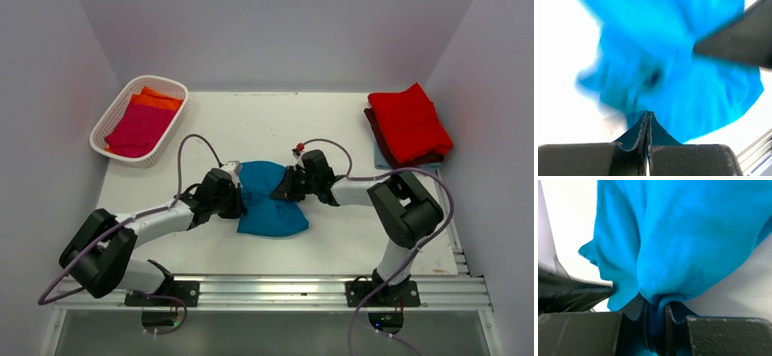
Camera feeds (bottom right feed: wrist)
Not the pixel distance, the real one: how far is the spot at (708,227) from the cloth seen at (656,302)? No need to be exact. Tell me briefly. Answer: About 7 cm.
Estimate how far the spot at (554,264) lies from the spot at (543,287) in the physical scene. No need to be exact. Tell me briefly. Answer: About 55 cm.
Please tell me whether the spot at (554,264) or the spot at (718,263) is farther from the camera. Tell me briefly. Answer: Looks like the spot at (554,264).
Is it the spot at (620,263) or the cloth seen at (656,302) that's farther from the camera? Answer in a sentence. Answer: The spot at (620,263), it's more distant.
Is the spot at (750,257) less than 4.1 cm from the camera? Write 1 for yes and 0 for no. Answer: 0
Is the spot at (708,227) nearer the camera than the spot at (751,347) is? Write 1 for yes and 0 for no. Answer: 0
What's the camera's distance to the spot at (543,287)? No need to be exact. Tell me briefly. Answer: Maybe 16 cm.
